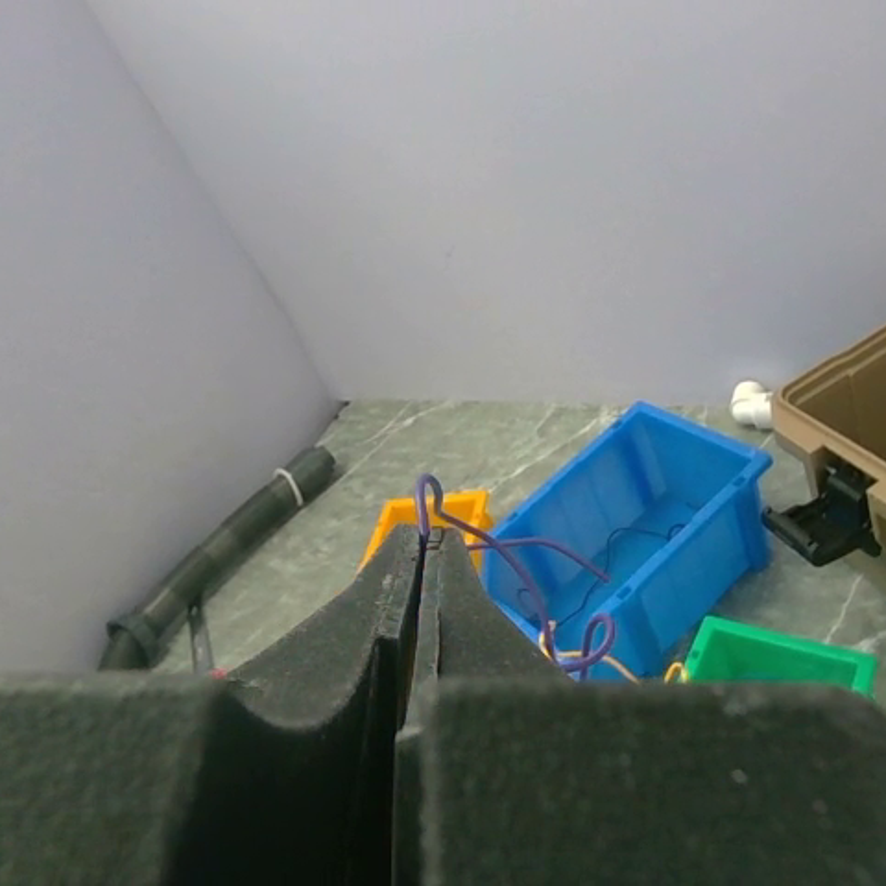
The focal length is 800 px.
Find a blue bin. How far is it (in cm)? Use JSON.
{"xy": [650, 502], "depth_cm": 80.7}
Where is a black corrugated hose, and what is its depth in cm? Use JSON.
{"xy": [133, 650], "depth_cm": 91.8}
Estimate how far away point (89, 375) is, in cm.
92.1
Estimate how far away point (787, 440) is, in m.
0.584
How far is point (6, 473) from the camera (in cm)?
84.9
